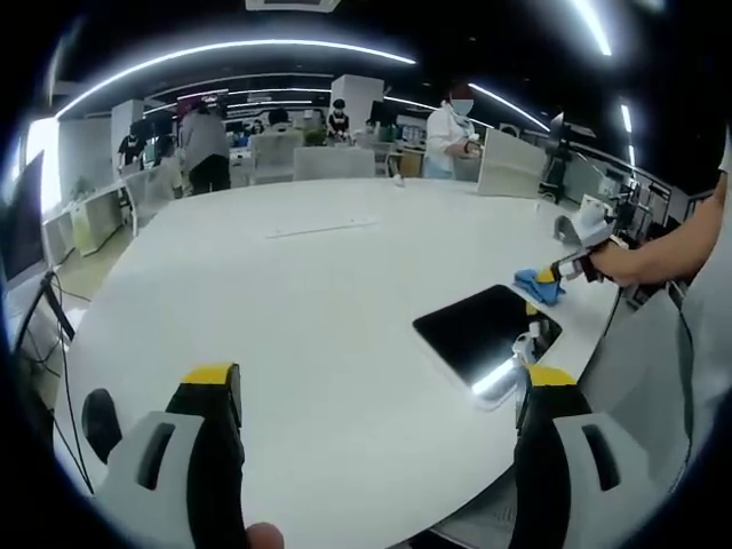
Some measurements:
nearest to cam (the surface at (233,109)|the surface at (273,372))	surface at (273,372)
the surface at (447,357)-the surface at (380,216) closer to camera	surface at (447,357)
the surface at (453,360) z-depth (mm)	305
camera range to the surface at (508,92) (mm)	3329
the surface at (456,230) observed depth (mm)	806
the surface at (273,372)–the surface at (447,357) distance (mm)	232
